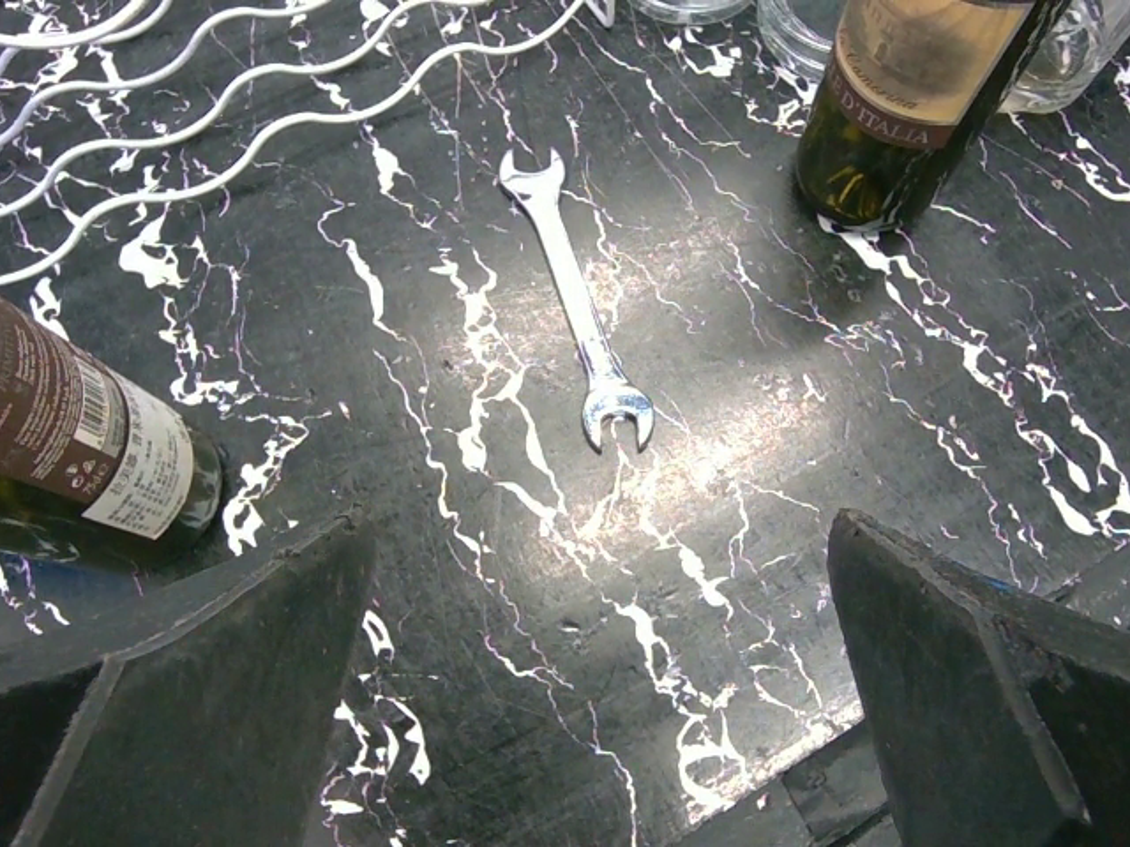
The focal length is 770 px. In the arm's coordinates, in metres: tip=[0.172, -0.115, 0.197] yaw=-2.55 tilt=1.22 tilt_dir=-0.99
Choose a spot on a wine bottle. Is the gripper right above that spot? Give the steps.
Wine bottle: pixel (39, 463)
Spot straight below the gripper: (597, 617)
Offset right in the picture ≈ -0.174 m
Offset up in the picture ≈ 0.036 m
Picture right, in the arm's axes = (cos(yaw), sin(yaw)) = (cos(-2.55), sin(-2.55)) = (-0.830, -0.558)
Picture up, in the arm's axes = (-sin(yaw), cos(yaw)) = (0.558, -0.830)
Move = offset right × picture right + offset up × picture up = -0.174 × (-0.830, -0.558) + 0.036 × (0.558, -0.830) = (0.165, 0.067) m
New position = tip + move = (0.172, -0.115) + (0.165, 0.067) = (0.337, -0.048) m
Distance to move = √(0.165² + 0.067²) = 0.178 m
Lined up (within 0.02 m)? 0.178 ≥ 0.02, so no
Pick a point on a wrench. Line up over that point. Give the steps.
Wrench: pixel (617, 401)
Spot straight below the gripper: (597, 617)
Offset right in the picture ≈ 0.008 m
Offset up in the picture ≈ 0.097 m
Picture right, in the arm's axes = (cos(yaw), sin(yaw)) = (cos(-2.55), sin(-2.55)) = (-0.830, -0.558)
Picture up, in the arm's axes = (-sin(yaw), cos(yaw)) = (0.558, -0.830)
Move = offset right × picture right + offset up × picture up = 0.008 × (-0.830, -0.558) + 0.097 × (0.558, -0.830) = (0.047, -0.085) m
New position = tip + move = (0.172, -0.115) + (0.047, -0.085) = (0.219, -0.200) m
Distance to move = √(0.047² + (-0.085)²) = 0.097 m
Already lined up (within 0.02 m)? 0.097 ≥ 0.02, so no
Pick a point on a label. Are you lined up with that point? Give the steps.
Label: pixel (919, 48)
Spot straight below the gripper: (597, 617)
Offset right in the picture ≈ 0.116 m
Offset up in the picture ≈ 0.188 m
Picture right, in the arm's axes = (cos(yaw), sin(yaw)) = (cos(-2.55), sin(-2.55)) = (-0.830, -0.558)
Picture up, in the arm's axes = (-sin(yaw), cos(yaw)) = (0.558, -0.830)
Move = offset right × picture right + offset up × picture up = 0.116 × (-0.830, -0.558) + 0.188 × (0.558, -0.830) = (0.009, -0.221) m
New position = tip + move = (0.172, -0.115) + (0.009, -0.221) = (0.181, -0.336) m
Distance to move = √(0.009² + (-0.221)²) = 0.221 m
Lined up (within 0.02 m)? 0.221 ≥ 0.02, so no
